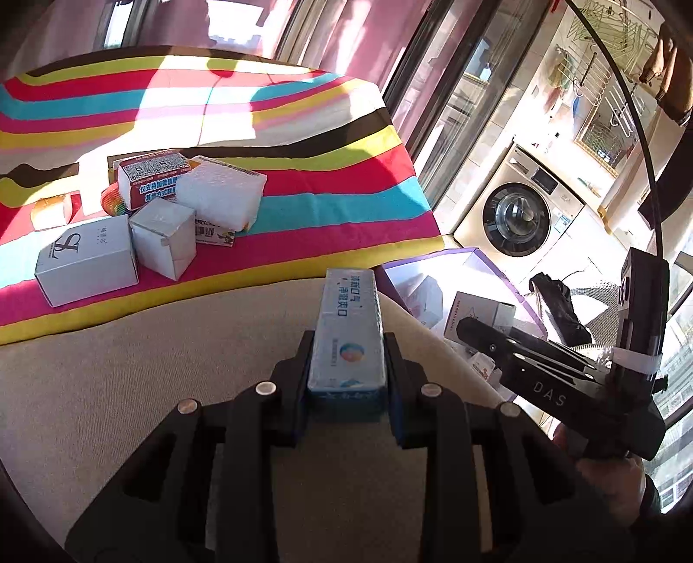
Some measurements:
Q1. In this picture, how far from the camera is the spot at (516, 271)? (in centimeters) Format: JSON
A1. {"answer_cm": 153.0}

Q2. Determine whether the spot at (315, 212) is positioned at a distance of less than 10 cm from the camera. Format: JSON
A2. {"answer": false}

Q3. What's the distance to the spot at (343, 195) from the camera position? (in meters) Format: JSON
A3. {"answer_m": 0.355}

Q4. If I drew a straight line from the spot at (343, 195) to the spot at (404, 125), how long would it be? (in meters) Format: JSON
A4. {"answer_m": 0.975}

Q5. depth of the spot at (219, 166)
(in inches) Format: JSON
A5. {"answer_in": 7.3}

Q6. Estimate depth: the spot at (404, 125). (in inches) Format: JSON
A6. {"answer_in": 43.3}

